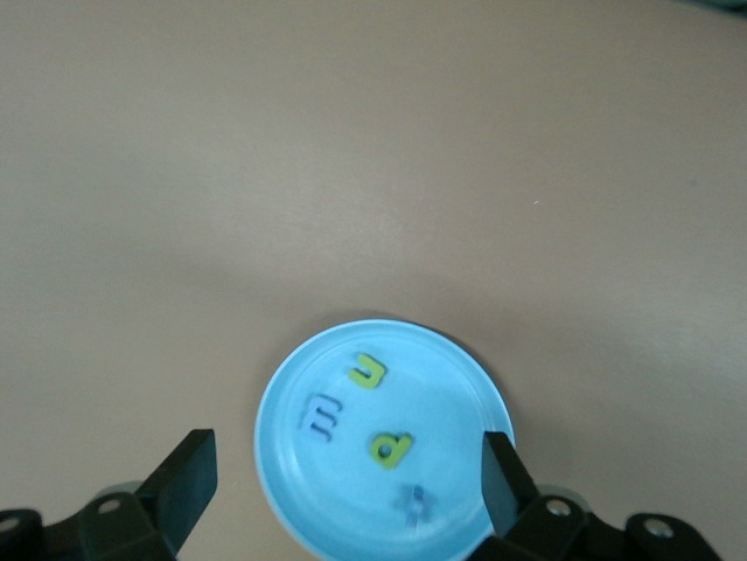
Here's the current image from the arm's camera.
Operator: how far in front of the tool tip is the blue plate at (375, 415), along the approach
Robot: 19.5 cm
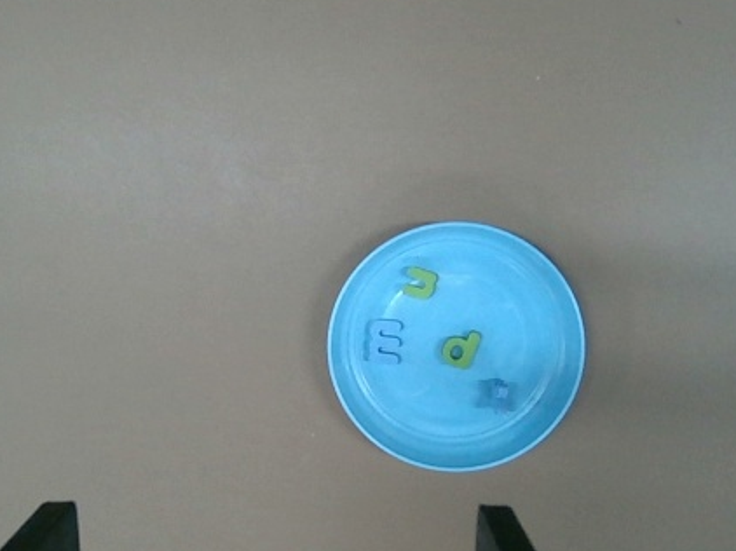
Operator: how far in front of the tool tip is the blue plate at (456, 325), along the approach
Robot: 39.0 cm
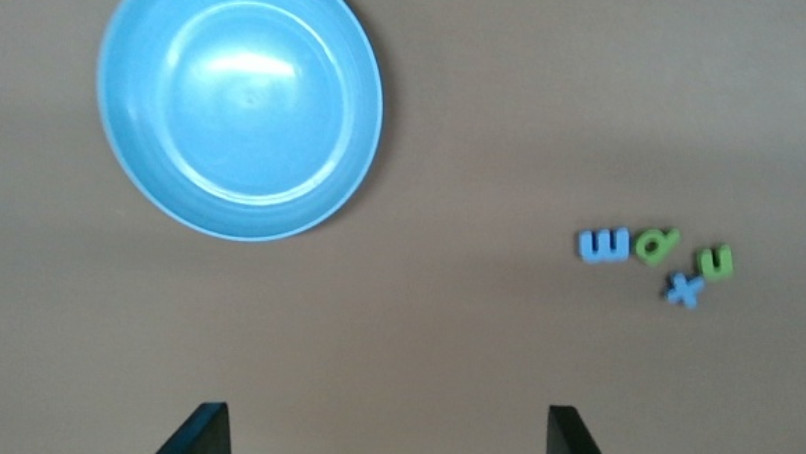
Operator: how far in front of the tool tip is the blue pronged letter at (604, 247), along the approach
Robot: 25.6 cm
